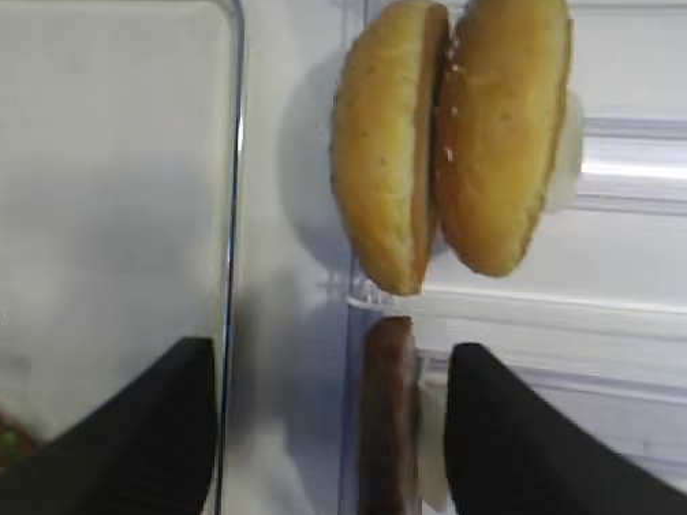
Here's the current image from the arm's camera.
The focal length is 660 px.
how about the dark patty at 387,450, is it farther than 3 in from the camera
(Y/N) Y
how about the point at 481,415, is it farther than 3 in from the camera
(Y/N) Y
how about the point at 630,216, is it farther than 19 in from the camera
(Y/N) N
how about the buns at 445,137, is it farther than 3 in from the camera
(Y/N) Y
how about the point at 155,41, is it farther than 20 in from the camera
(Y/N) N
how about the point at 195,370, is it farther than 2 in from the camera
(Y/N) Y
